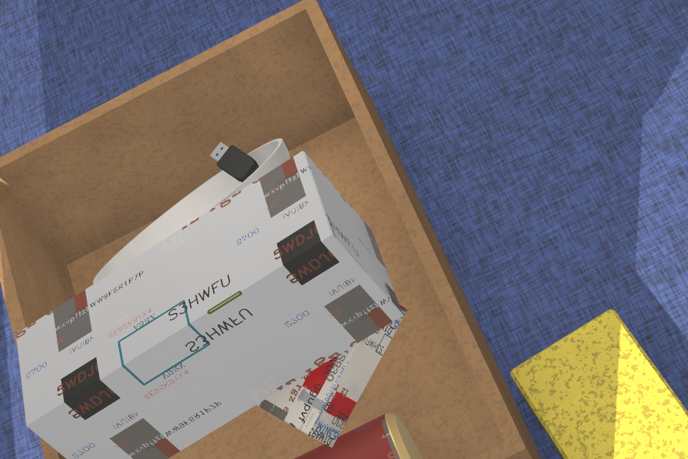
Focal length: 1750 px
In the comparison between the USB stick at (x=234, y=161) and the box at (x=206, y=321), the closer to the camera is the box.
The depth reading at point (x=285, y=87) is 120.6 cm.
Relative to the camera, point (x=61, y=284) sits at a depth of 122.6 cm.
